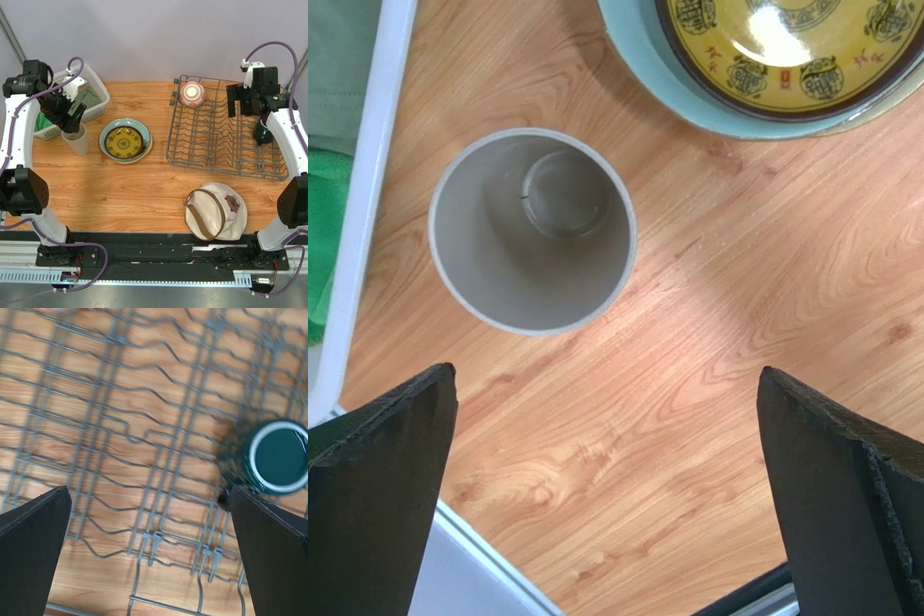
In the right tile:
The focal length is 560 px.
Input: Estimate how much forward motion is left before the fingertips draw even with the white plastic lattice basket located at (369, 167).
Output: ~126mm
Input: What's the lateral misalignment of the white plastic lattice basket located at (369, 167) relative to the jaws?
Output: 107mm to the left
